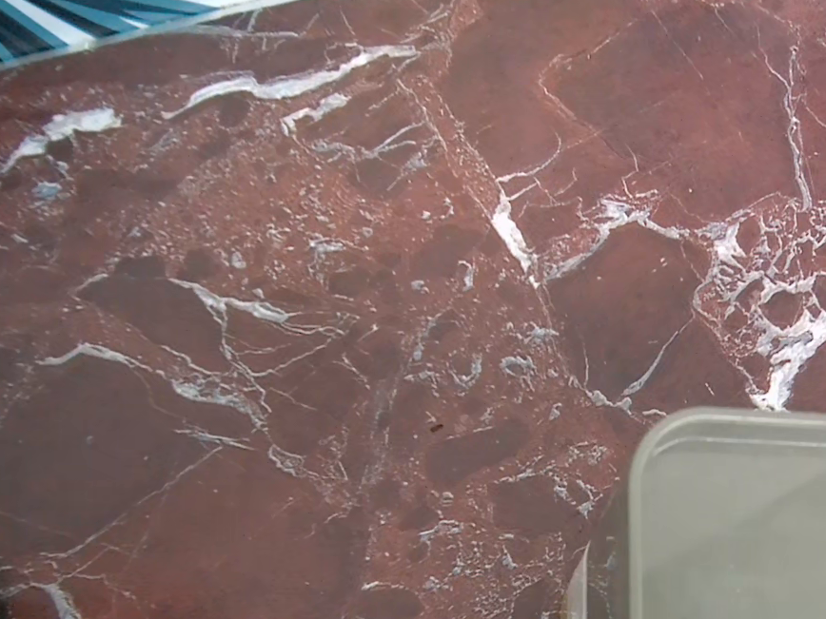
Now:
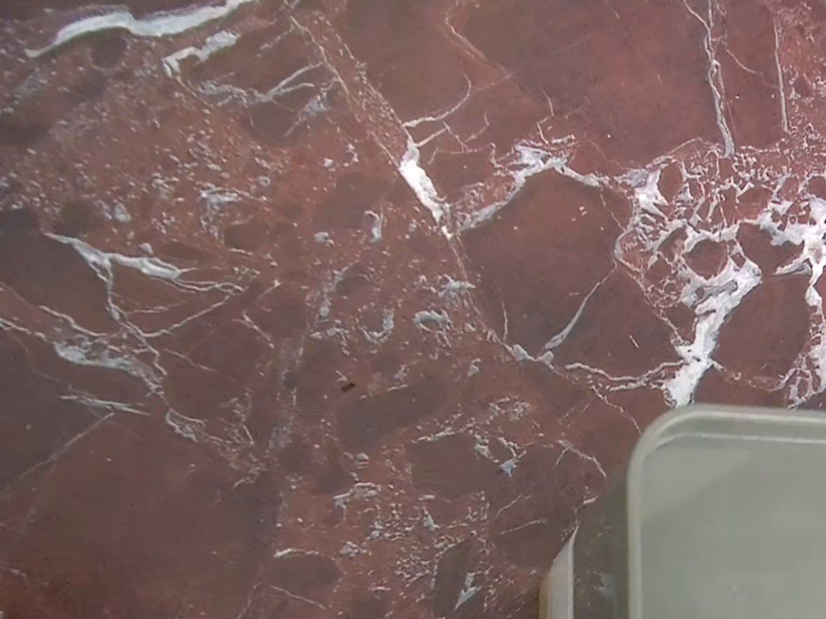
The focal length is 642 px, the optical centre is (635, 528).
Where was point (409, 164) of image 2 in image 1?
[501, 216]
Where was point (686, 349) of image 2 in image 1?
[761, 398]
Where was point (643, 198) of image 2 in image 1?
[722, 250]
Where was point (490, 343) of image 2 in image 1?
[571, 389]
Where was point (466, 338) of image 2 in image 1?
[549, 383]
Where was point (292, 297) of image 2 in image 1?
[388, 341]
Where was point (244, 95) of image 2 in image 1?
[352, 152]
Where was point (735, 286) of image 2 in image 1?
[810, 337]
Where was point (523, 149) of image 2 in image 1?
[608, 203]
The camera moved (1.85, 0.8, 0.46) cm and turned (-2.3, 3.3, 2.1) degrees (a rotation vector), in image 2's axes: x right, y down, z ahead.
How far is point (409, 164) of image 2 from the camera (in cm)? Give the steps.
Match in image 1: (501, 216)
Lens distortion: small, but non-square pixels can throw off triangulation
Depth ≈ 33.0 cm
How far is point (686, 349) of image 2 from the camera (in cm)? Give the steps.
Match in image 1: (761, 398)
Lens distortion: small, but non-square pixels can throw off triangulation
Depth ≈ 34.8 cm
